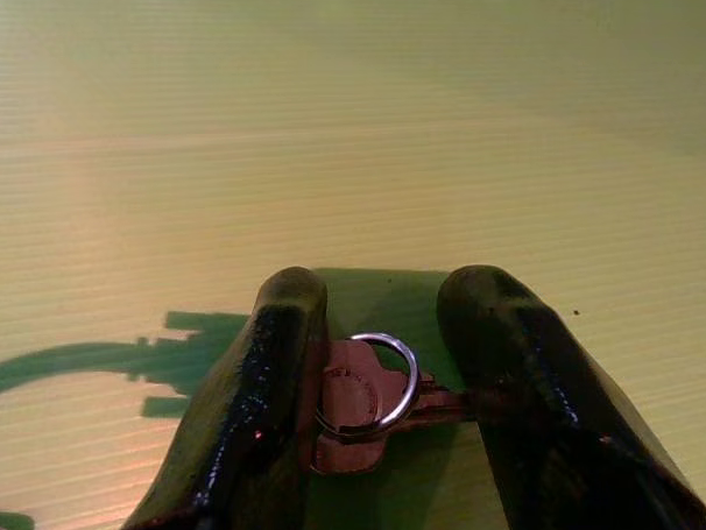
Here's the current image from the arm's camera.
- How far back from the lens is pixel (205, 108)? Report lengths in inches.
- 5.0 inches.
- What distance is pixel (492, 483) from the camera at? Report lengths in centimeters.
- It's about 8.7 centimeters away.
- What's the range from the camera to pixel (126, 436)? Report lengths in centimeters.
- I'd say 8.7 centimeters.
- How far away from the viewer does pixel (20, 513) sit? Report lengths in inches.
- Its depth is about 3.2 inches.
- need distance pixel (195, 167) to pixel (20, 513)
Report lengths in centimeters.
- Looks like 7.9 centimeters.
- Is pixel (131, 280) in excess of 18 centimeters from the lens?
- No
